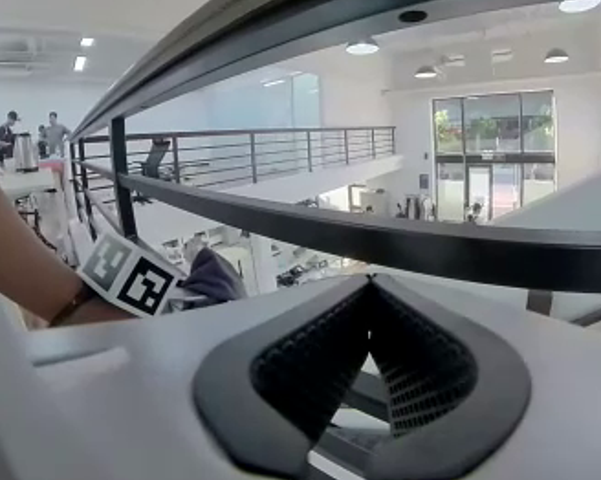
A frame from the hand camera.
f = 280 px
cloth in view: 1
